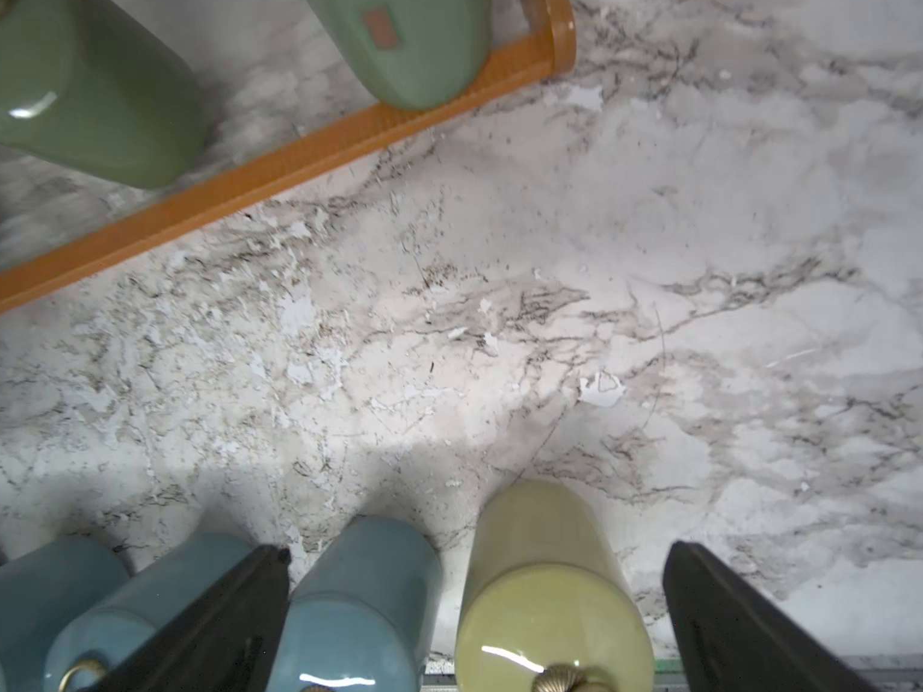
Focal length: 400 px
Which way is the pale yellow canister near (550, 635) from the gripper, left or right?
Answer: right
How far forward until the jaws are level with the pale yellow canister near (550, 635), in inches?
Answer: 1.1in
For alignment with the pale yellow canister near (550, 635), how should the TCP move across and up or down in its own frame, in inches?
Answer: right by 1.2in and down by 2.9in
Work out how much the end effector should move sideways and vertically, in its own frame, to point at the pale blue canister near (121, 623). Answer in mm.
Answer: left by 160mm and down by 103mm
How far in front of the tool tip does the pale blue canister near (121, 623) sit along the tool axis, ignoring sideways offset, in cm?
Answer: 4.8cm
